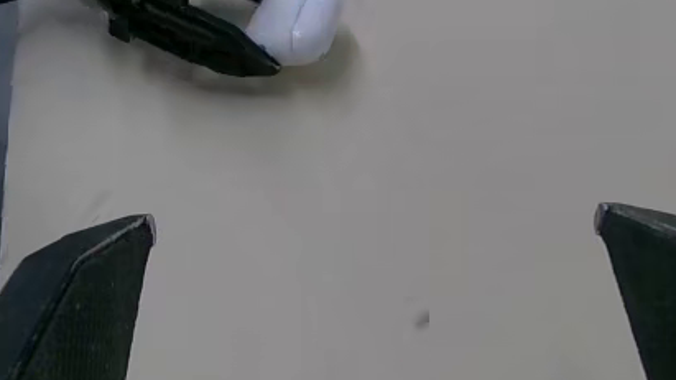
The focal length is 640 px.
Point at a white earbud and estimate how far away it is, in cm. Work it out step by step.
Pixel: (293, 25)
Opposite edges: (264, 1), (333, 42)
Size in the image = √((333 - 264)² + (42 - 1)²) = 80 px
Real size ≈ 4.0 cm
Distance = focal length × real size / size in the image = 640 × 4.0 / 80 = 32.0 cm
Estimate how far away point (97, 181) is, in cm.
29.9
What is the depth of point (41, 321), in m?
0.066
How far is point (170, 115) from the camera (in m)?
0.319
